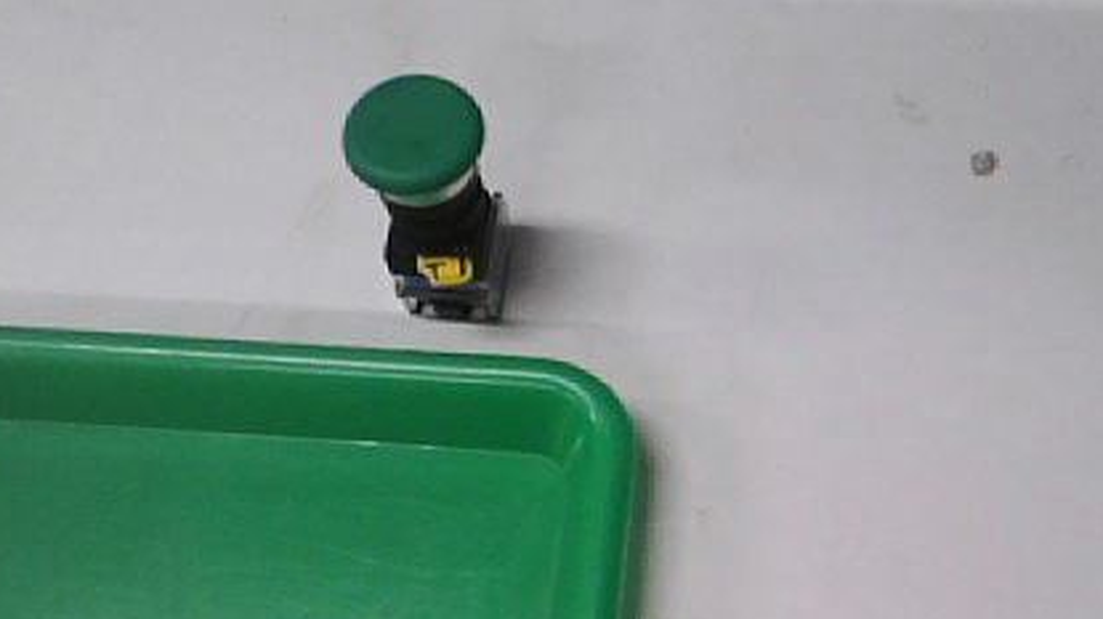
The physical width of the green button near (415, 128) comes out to 3.7 cm.
